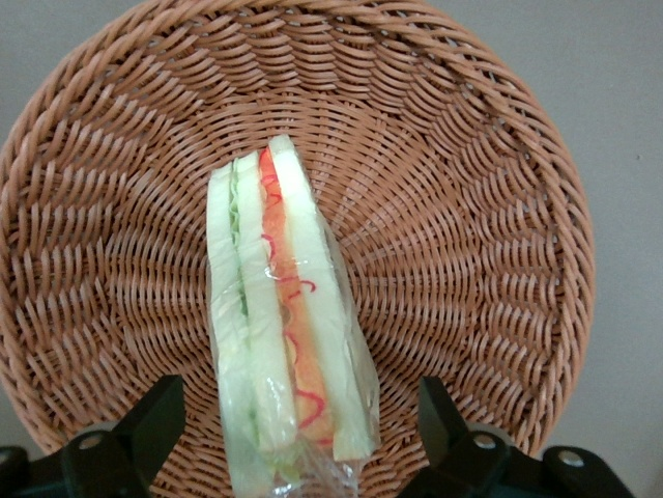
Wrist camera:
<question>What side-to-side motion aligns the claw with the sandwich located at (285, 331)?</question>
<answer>Left 5 mm.</answer>
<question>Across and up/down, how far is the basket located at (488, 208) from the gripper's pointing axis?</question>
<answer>Right 96 mm, up 68 mm.</answer>
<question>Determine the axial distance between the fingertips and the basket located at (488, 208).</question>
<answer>Around 65 mm.</answer>
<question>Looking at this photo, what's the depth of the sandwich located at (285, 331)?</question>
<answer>Around 138 mm.</answer>
